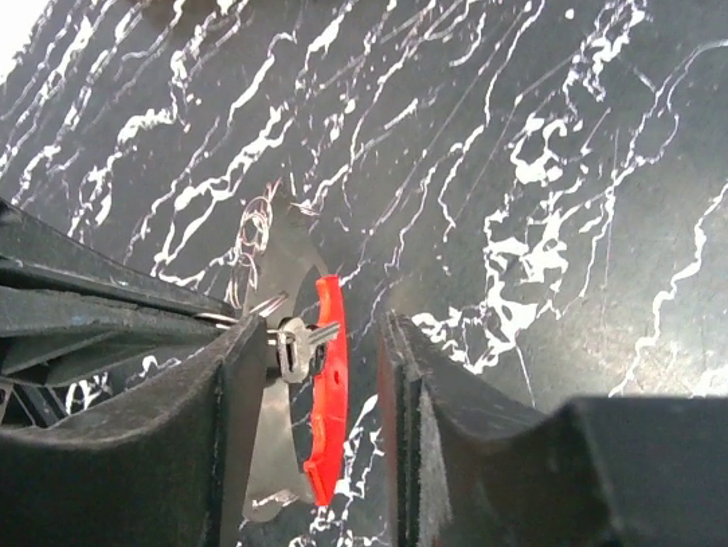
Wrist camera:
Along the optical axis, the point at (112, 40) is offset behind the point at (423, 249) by 184 millimeters.
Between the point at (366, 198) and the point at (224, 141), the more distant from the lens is the point at (224, 141).
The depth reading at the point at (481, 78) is 326 millimeters.
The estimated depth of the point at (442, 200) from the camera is 316 millimeters.
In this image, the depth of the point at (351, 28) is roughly 379 millimeters.
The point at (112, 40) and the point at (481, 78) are 374 millimeters apart.
